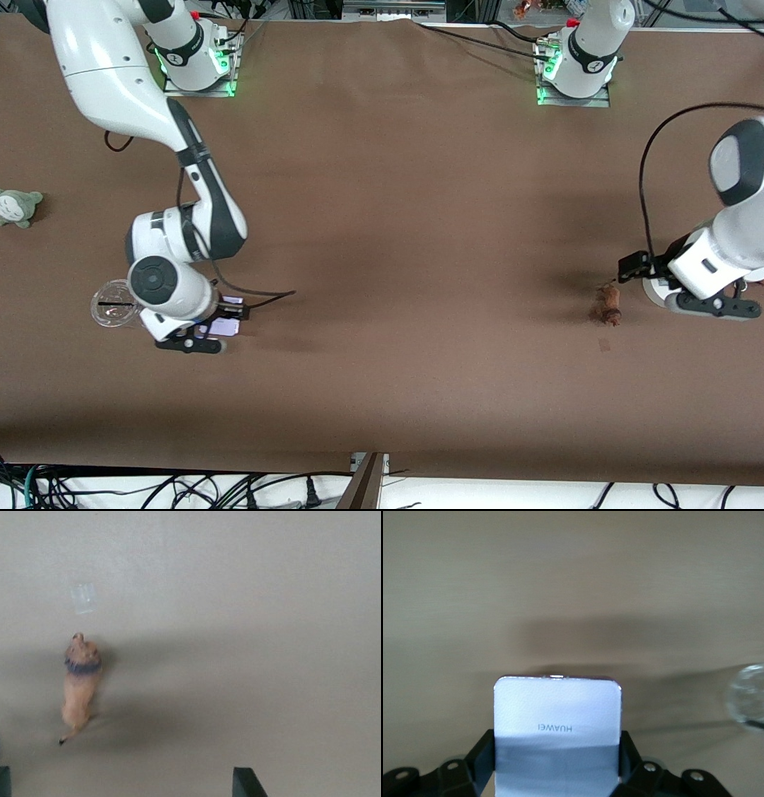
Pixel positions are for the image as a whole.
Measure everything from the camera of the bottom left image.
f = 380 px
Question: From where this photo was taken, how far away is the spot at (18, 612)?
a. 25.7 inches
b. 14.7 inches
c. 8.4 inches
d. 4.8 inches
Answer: b

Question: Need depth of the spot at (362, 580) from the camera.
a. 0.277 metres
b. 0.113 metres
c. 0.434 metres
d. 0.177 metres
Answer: c

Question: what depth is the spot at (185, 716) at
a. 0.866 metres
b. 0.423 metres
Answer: b

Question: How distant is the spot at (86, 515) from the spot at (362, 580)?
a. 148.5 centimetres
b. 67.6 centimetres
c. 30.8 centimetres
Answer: c

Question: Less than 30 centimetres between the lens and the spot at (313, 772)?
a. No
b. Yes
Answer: a

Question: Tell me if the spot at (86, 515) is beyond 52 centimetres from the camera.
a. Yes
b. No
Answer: b

